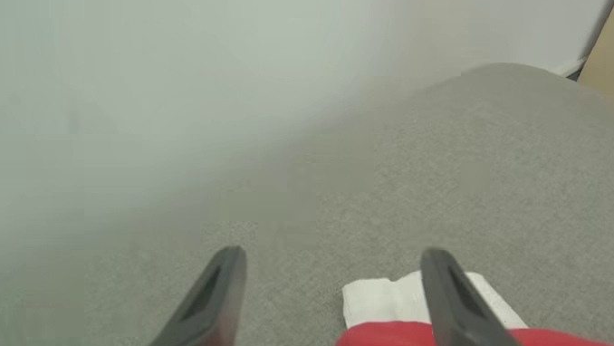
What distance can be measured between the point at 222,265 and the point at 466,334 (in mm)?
53

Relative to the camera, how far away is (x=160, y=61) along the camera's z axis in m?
0.447

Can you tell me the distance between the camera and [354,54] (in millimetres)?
597

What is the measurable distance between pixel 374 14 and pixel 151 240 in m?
0.407

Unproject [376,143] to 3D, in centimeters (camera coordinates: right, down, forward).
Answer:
(6.3, -2.6, 40.9)

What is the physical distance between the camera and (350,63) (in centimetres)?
60.5

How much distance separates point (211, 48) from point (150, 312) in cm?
31.9

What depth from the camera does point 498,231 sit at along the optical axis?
0.314 m

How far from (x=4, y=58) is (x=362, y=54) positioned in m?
0.399

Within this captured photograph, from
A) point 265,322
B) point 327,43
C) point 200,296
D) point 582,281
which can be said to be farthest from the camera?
point 327,43

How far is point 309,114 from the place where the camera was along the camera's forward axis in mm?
628

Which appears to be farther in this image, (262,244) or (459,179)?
(459,179)

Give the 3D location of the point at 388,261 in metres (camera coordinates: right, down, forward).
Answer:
(0.053, 0.057, 0.280)

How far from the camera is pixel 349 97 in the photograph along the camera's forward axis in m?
0.635

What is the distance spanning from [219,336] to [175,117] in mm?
428

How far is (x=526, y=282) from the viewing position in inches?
10.83

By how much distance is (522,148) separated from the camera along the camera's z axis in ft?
1.387

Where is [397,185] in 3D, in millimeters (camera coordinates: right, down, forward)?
(72, 10, 354)

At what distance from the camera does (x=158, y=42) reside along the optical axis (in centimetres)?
43.8

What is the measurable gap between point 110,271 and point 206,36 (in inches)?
11.30

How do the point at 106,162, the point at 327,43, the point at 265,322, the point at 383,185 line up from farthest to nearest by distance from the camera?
the point at 327,43
the point at 106,162
the point at 383,185
the point at 265,322

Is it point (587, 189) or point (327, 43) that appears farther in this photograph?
point (327, 43)
